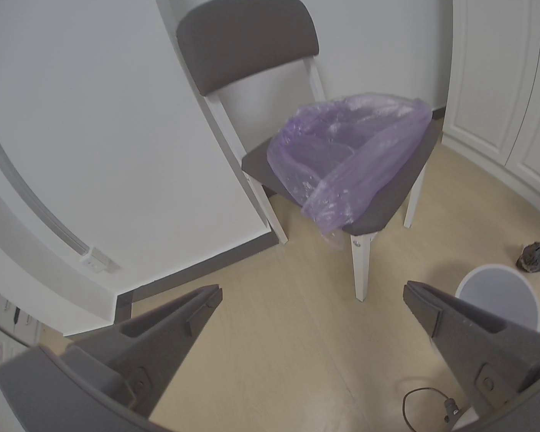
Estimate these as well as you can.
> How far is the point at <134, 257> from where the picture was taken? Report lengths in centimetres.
About 68.8 centimetres
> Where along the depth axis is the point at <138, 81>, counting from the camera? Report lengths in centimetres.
About 34.4 centimetres
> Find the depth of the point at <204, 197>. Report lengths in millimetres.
About 593 millimetres
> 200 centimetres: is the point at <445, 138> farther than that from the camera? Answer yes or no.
No
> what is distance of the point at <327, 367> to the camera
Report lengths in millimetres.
About 485 millimetres
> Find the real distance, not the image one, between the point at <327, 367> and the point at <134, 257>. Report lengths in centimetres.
About 73.9 centimetres
